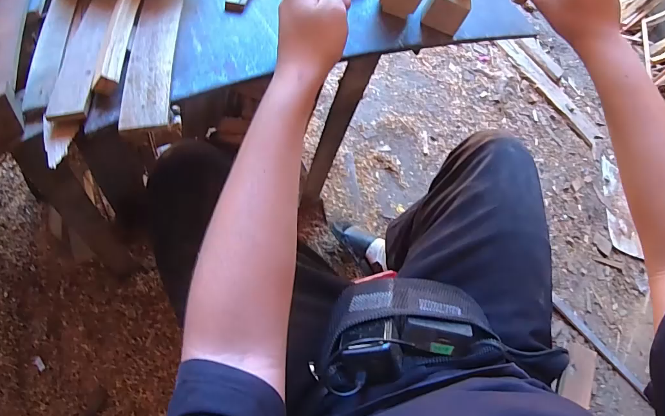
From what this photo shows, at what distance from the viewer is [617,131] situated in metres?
0.288

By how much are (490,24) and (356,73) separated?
0.228m

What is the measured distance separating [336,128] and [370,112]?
61.6 cm

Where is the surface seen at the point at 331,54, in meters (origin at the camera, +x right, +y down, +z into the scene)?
(-0.006, -0.134, 0.332)

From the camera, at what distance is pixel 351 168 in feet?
3.927

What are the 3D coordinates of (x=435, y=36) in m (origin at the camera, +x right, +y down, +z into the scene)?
(0.121, -0.219, 0.460)

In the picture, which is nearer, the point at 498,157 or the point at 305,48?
the point at 305,48

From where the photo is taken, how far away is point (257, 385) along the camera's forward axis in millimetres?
273

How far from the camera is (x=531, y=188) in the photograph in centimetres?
52.8

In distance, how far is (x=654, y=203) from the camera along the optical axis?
0.842 ft

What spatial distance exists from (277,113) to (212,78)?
9.3 centimetres

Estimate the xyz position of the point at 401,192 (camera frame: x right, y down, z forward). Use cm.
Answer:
(22.0, -5.0, 125.3)

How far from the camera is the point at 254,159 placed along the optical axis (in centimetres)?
31.6

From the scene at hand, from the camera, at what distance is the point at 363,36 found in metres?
0.432

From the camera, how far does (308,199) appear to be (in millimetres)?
1036

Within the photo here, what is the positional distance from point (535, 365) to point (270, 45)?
488 mm

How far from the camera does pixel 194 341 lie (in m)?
0.283

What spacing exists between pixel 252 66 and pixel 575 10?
318mm

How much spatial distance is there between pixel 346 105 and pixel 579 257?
4.035ft
